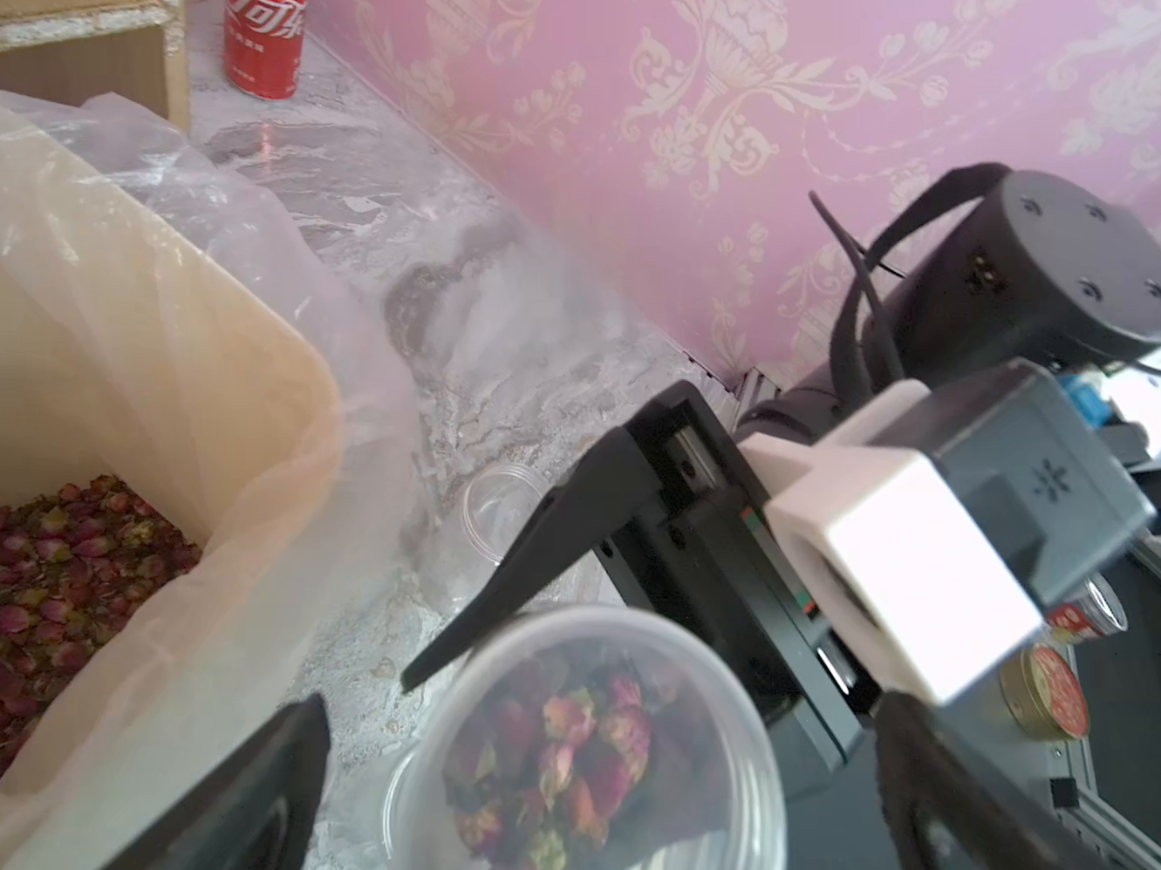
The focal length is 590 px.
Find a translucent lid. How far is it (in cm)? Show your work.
Location: (518, 818)
Opposite edges: (410, 765), (775, 765)
Apparent size = 775 - 410 = 365 px
Physical size ≈ 5.2 cm
Distance = focal length · physical size / apparent size = 590 · 5.2 / 365 = 8.4 cm
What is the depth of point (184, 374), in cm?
22.2
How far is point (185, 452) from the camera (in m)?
0.248
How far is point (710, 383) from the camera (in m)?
0.727
